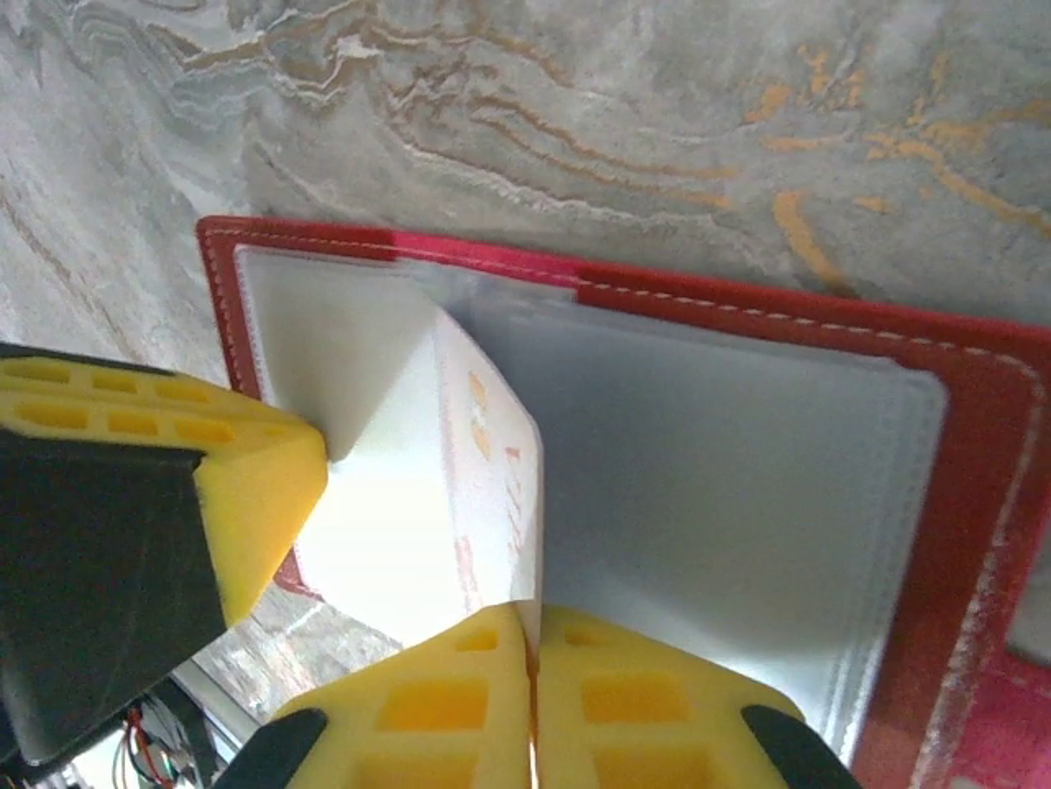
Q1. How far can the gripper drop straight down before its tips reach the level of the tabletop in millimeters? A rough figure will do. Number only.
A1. 25

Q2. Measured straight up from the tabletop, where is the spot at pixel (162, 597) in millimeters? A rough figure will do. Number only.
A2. 52

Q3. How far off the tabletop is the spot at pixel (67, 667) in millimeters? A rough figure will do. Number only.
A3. 67

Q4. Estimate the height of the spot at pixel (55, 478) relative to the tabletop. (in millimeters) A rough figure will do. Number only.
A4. 60

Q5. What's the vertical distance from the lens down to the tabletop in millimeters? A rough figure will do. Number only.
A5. 81

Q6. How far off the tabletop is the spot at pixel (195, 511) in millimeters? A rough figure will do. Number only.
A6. 44

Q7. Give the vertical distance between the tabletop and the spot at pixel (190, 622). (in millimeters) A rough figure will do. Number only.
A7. 49

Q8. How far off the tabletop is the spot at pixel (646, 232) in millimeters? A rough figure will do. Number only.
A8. 0

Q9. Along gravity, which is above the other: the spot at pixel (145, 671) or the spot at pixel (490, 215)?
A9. spot at pixel (145, 671)

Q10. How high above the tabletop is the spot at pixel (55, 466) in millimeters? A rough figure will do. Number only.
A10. 59

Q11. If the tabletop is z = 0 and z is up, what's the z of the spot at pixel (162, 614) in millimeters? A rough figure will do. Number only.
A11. 53

